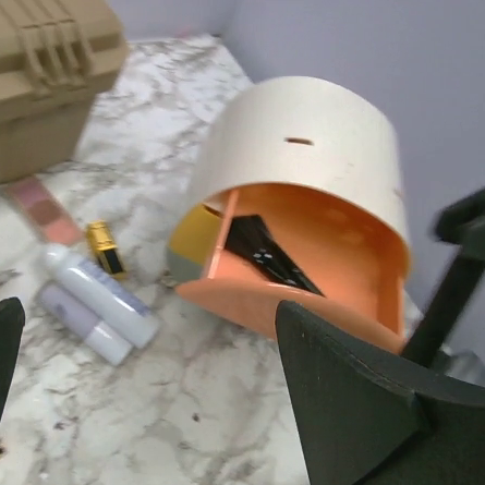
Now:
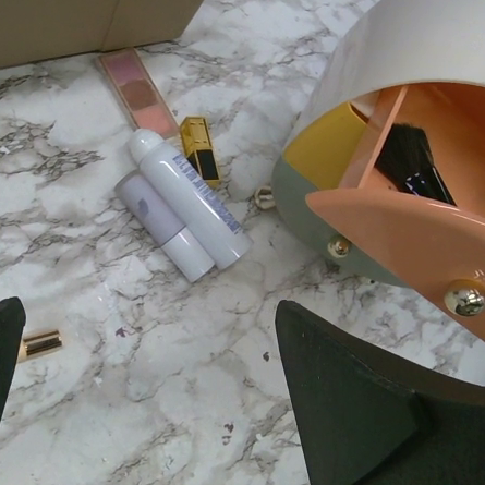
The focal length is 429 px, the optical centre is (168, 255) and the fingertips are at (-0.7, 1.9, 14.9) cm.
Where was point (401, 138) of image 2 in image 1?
[241, 227]
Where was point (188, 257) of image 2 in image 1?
[108, 345]
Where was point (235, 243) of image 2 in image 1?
[147, 325]
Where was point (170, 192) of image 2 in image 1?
[82, 293]
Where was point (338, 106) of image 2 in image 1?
[195, 207]
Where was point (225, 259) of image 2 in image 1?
[140, 341]
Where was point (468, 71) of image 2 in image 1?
[272, 173]
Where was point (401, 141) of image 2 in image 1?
[242, 229]
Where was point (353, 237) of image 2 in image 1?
[219, 313]
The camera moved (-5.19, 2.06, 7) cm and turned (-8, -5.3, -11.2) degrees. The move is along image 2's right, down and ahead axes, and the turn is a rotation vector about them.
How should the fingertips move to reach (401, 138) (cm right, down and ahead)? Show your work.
In image 1: (241, 227)
Lens distortion: small
Without the rotation = (241, 227) rotated by (8, 5.3, 11.2) degrees = (294, 184)
Disparity in x = 294 - 401 = -107 px
Pixels from centre = 294 - 168 = 126 px
Depth = (focal length * move right - pixels from centre * move ahead) / disparity = (429 * (-5.19) - 126 * 7) / (-107) = (-2226.51 - 882) / (-107) = -3108.51 / (-107) = 29.1 cm
Right of the camera: about 16.0 cm
Down from the camera: about -8.0 cm
Offset = (right, down, depth) - fingertips = (16.0, -8.0, 29.1) - (-0.7, 1.9, 14.9) = (16.7, -9.9, 14.2) cm
Between the fingers? no
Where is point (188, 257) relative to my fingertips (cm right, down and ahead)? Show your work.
In image 1: (108, 345)
Lens distortion: small
Without the rotation = (108, 345) rotated by (8, 5.3, 11.2) degrees = (138, 275)
Disparity in x = 138 - 188 = -50 px
Pixels from centre = 138 - 168 = -30 px
Depth = (focal length * move right - pixels from centre * move ahead) / disparity = (429 * (-5.19) - (-30) * 7) / (-50) = (-2226.51 - (-210)) / (-50) = -2016.51 / (-50) = 40.3 cm
Right of the camera = (x - centre x) * depth / focal length = (188 - 168) * 40.3 / 429 = 1.9 cm
Down from the camera = (y - centre y) * depth / focal length = (257 - 255) * 40.3 / 429 = 0.2 cm
Offset = (right, down, depth) - fingertips = (1.9, 0.2, 40.3) - (-0.7, 1.9, 14.9) = (2.6, -1.7, 25.4) cm
Between the fingers? no
